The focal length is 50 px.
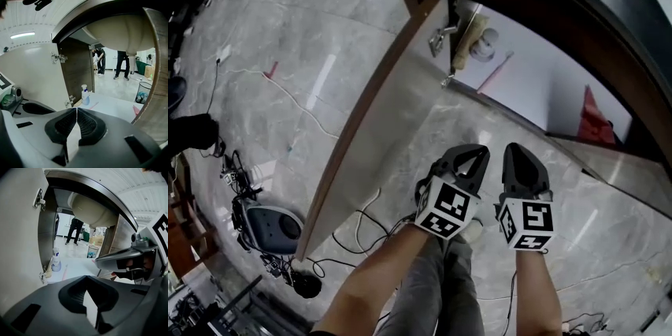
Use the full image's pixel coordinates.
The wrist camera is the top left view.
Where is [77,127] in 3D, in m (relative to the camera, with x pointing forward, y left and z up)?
(0.239, 0.028, -0.257)

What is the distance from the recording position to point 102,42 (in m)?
0.242

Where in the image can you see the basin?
[119,31]

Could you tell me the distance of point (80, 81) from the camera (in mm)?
428

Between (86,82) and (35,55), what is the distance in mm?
463

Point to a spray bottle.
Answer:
(85,95)

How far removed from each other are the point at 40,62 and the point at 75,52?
26.6 cm

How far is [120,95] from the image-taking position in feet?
2.637

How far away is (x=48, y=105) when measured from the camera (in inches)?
8.18

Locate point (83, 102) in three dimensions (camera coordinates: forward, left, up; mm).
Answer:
(386, 2, -149)

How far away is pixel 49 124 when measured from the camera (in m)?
0.039

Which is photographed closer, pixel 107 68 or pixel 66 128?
pixel 66 128

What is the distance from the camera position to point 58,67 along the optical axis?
23.1 centimetres

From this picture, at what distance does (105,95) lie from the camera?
0.887 meters

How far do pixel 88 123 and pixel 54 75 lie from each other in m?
0.241

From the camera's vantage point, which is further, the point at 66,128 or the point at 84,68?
the point at 84,68

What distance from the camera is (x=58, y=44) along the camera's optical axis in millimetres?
223

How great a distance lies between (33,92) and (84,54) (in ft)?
1.606

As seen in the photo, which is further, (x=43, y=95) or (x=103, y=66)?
(x=103, y=66)
